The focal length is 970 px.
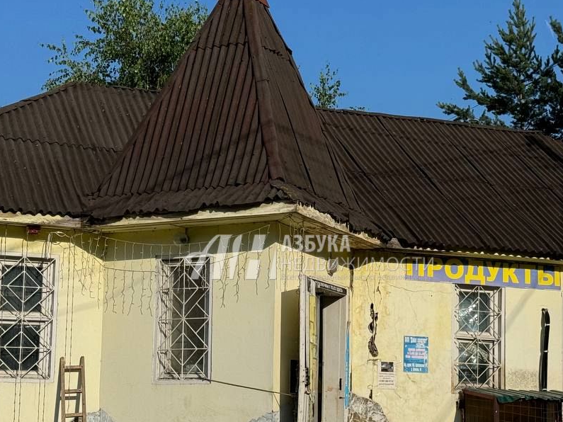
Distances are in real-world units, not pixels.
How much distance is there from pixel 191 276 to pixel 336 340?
1.88m

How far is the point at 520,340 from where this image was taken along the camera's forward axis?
39.0ft

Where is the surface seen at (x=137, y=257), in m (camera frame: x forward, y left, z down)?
(10.79, 1.61, 0.52)

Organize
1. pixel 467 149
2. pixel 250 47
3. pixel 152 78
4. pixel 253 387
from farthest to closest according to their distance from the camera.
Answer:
pixel 152 78
pixel 467 149
pixel 250 47
pixel 253 387

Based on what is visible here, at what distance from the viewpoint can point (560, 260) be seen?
11835 mm

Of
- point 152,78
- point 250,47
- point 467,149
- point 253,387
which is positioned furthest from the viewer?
point 152,78

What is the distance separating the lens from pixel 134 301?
10718 mm

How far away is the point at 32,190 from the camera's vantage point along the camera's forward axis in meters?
10.9

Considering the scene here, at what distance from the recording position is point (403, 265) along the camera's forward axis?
11.6 meters

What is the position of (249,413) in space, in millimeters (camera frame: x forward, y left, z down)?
(9668, 322, 2044)

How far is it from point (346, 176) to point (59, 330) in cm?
393

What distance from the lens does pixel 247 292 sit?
9.95 m

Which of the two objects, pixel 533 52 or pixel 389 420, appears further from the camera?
pixel 533 52

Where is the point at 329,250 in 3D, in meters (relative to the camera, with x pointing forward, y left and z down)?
(10.85, -0.54, 0.44)

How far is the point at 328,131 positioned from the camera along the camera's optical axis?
13.7 metres

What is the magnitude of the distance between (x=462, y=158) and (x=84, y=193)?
19.0 ft

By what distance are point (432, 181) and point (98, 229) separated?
4.71m

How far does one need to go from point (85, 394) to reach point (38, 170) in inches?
105

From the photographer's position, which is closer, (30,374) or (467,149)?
(30,374)

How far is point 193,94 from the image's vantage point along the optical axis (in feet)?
37.6

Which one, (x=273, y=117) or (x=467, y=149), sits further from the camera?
(x=467, y=149)

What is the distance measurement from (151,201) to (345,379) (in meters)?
2.98

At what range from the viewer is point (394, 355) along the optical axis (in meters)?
11.3
